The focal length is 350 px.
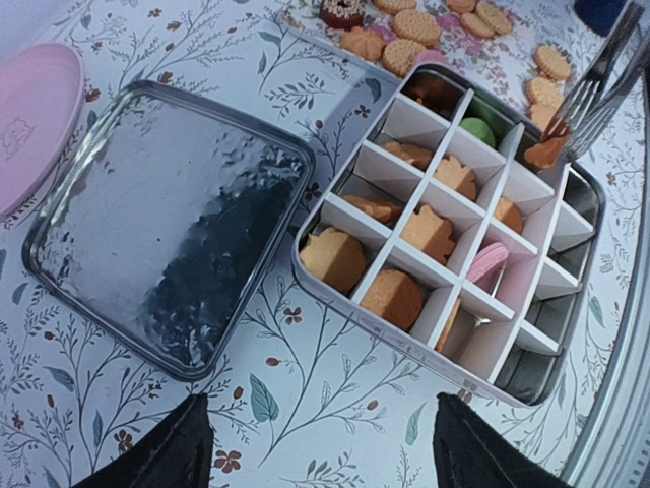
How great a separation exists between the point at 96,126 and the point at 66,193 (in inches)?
2.45

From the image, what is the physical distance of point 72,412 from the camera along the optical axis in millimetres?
185

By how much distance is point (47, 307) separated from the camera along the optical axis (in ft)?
0.67

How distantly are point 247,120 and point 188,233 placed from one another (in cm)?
9.6

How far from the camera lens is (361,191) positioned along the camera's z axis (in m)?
0.24

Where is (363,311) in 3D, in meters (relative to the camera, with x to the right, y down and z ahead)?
(0.020, 0.035, 0.167)

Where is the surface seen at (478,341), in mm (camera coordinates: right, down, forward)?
(102, 66, 204)

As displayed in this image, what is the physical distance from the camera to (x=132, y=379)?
19.8cm

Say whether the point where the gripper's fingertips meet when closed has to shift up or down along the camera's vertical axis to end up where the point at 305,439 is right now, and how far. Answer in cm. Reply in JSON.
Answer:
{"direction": "down", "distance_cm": 7.7}

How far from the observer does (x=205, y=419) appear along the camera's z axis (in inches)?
3.53

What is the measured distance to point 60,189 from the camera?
0.22 metres

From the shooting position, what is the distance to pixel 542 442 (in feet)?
0.67

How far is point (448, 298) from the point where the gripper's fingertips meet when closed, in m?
0.11

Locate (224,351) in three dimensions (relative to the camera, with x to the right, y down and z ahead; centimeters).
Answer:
(-6.3, 7.2, 20.9)

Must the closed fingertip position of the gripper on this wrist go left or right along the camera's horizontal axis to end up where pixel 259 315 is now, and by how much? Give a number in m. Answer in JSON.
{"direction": "left", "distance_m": 0.041}

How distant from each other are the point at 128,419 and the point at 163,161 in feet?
0.62

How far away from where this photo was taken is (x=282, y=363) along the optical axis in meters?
0.21

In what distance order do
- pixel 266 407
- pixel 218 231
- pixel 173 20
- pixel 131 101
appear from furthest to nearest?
pixel 173 20 → pixel 131 101 → pixel 218 231 → pixel 266 407

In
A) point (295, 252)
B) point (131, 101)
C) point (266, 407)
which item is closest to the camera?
point (295, 252)

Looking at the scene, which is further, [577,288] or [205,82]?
[205,82]

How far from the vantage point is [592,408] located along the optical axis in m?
0.21

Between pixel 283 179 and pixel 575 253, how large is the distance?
225 millimetres

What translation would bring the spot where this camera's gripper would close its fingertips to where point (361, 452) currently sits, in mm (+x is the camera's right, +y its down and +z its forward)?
(25, 89, 105)

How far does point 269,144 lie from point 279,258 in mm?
86

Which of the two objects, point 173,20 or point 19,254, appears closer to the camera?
point 19,254

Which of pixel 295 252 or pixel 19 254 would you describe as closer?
pixel 295 252

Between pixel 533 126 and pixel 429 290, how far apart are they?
14.4cm
